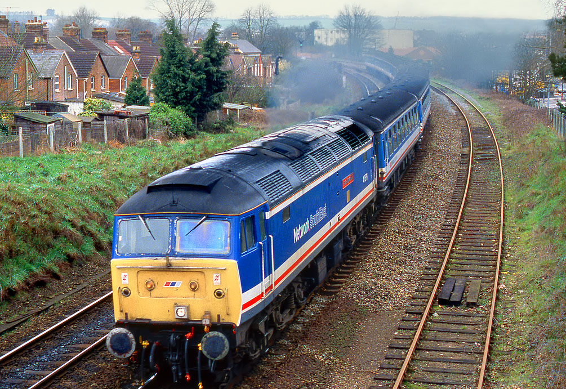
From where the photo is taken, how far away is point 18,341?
1224cm

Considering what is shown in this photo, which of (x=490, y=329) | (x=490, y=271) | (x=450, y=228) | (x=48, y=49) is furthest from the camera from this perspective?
(x=48, y=49)

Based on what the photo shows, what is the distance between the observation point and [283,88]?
5853cm

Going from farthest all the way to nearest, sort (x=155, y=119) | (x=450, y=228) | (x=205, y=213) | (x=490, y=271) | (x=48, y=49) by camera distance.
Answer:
(x=48, y=49)
(x=155, y=119)
(x=450, y=228)
(x=490, y=271)
(x=205, y=213)

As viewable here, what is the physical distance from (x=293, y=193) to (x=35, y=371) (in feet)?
18.0

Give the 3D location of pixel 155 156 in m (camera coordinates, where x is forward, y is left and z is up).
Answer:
(26.35, 5.12, 1.52)

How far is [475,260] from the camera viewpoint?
1746 centimetres

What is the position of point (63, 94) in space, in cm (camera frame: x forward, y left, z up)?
(4916, 1649, 751)

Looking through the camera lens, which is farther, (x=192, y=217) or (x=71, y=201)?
(x=71, y=201)

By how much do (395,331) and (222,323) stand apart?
458 cm

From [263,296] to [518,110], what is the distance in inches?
1454

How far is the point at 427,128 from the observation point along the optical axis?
128 ft

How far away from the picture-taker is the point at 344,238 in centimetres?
1720

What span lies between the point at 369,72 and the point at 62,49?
35248 millimetres

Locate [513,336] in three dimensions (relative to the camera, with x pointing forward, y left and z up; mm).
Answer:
(12737, -4425, -2729)

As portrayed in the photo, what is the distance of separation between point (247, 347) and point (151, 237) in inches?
93.0

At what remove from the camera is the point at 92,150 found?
26166mm

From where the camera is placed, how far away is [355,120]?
19885 mm

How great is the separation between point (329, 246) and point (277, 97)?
39519 mm

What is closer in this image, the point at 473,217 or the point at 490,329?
the point at 490,329

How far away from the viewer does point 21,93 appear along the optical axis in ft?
114

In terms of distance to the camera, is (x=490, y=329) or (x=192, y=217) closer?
(x=192, y=217)

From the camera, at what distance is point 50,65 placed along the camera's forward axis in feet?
156
